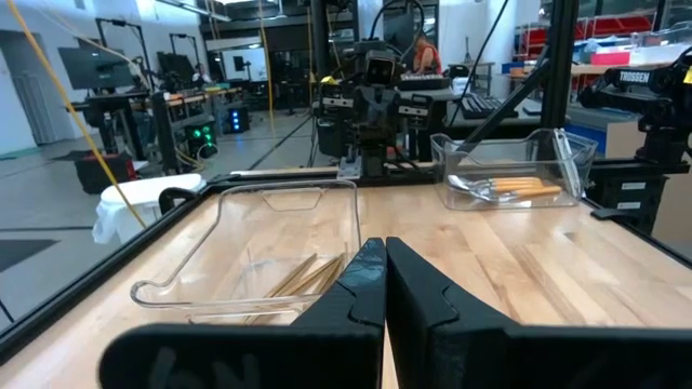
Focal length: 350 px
Operator: How far does the spot at (x=290, y=186) lie from the point of view of this shot?
A) 1.56 metres
B) 0.79 metres
C) 0.20 metres
D) 0.40 metres
Robot: B
Operator: Can you measure the spot at (x=270, y=241) to the spot at (x=218, y=205)?
A) 0.69 metres
B) 0.20 metres
C) 0.37 metres
D) 1.29 metres
Robot: B
Operator: In this picture, how far from the camera is the spot at (x=218, y=205)?
A) 0.14 metres
B) 0.40 metres
C) 0.69 metres
D) 0.23 metres
Robot: C
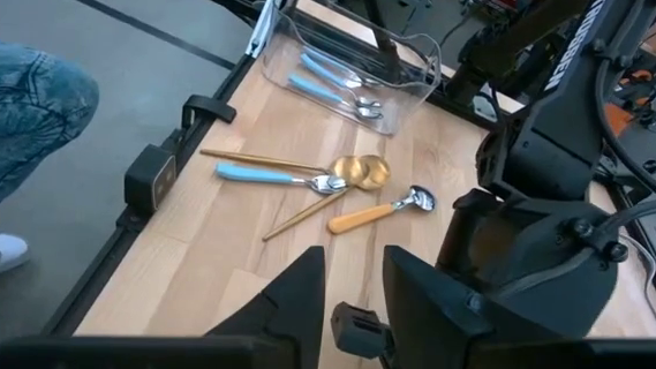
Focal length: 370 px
Operator: How far does the spot at (x=272, y=9) lie from the point of view of this shot?
A) 0.87 metres
B) 0.56 metres
C) 1.36 metres
Robot: B
Operator: Can you measure the spot at (x=331, y=257) to the spot at (x=272, y=9)?
A) 0.18 metres
B) 0.39 metres
C) 0.82 metres
Robot: B
Operator: In this picture, how far from the camera is the spot at (x=32, y=197)?
A) 1.72 metres
B) 1.14 metres
Robot: B
